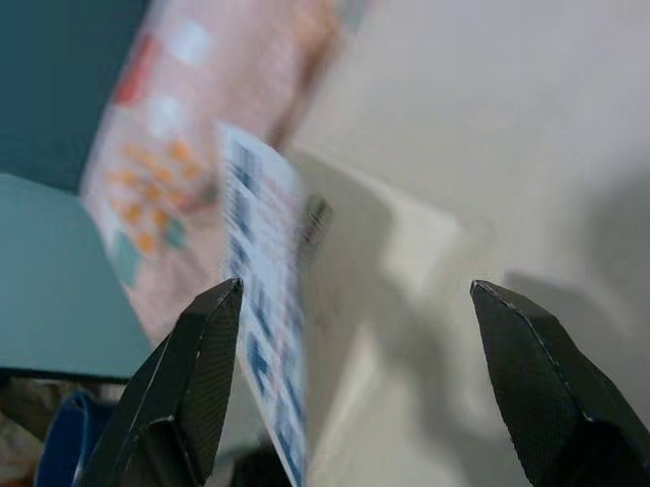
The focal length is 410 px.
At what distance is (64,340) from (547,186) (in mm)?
971

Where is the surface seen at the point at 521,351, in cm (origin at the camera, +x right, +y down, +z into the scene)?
(4.0, 2.3, 8.5)

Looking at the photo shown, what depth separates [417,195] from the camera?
19.9 centimetres

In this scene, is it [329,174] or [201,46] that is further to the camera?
[201,46]

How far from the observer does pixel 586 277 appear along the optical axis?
0.430 ft

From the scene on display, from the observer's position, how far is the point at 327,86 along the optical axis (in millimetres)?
319

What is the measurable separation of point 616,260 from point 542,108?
0.071m

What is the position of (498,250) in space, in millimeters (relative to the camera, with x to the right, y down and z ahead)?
(65, 4, 157)

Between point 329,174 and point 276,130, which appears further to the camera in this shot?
point 276,130

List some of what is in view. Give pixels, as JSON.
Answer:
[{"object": "book", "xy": [259, 295]}]

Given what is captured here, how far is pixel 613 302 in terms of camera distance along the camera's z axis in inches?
4.86

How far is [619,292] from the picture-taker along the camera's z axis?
0.406ft

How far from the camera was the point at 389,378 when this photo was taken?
0.168 metres

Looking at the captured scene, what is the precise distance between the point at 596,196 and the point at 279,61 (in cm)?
29.7

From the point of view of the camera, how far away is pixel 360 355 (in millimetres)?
185

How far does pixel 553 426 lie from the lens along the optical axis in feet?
0.240

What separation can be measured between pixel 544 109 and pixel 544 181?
34 millimetres

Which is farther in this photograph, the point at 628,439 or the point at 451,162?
the point at 451,162
